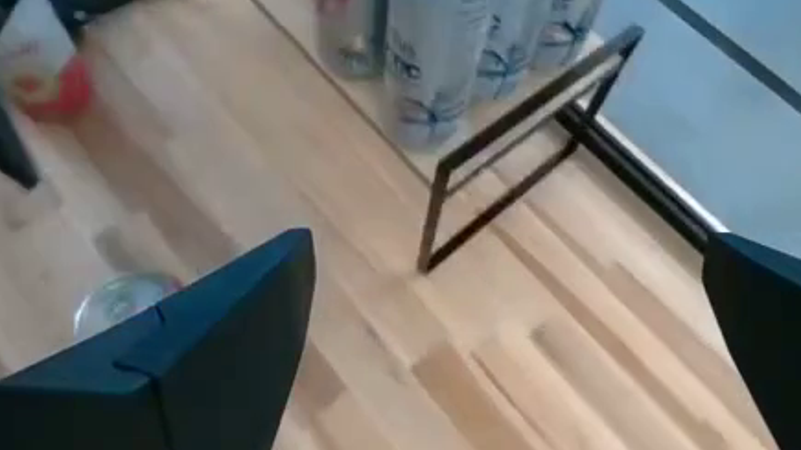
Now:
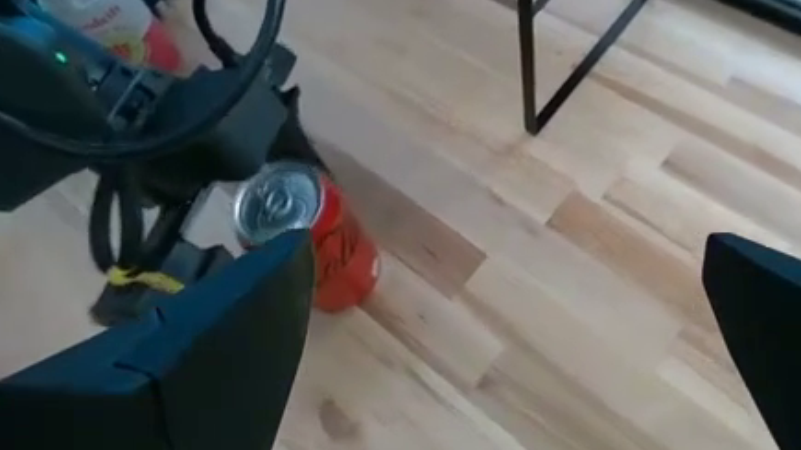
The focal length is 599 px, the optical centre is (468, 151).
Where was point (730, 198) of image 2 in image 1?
[582, 383]
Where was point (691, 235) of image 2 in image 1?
[538, 410]
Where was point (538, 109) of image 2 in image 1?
[434, 249]
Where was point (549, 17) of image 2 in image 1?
hidden
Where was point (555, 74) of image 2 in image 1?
[459, 214]
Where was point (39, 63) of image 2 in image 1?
moved
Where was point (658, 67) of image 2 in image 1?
[553, 233]
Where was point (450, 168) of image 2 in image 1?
[335, 289]
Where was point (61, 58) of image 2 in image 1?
moved
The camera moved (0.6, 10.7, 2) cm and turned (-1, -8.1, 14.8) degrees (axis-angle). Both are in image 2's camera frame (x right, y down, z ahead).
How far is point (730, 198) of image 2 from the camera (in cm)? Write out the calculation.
In image 1: (582, 383)
Lens distortion: small
Without the rotation = (582, 383) rotated by (1, 8.1, -14.8) degrees = (728, 332)
Parallax in y = 332 - 198 = 134 px
Pixels from centre = 332 - 151 = 181 px
Depth = (focal length * move down - pixels from centre * move ahead) / parallax = (599 * 10.7 - 181 * 2) / 134 = (6409.3 - 362) / 134 = 6047.3 / 134 = 45.1 cm
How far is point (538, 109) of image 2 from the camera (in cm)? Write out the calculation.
In image 1: (434, 249)
Lens distortion: small
Without the rotation = (434, 249) rotated by (1, 8.1, -14.8) degrees = (543, 233)
Parallax in y = 233 - 109 = 124 px
Pixels from centre = 233 - 151 = 82 px
Depth = (focal length * move down - pixels from centre * move ahead) / parallax = (599 * 10.7 - 82 * 2) / 124 = (6409.3 - 164) / 124 = 6245.3 / 124 = 50.4 cm
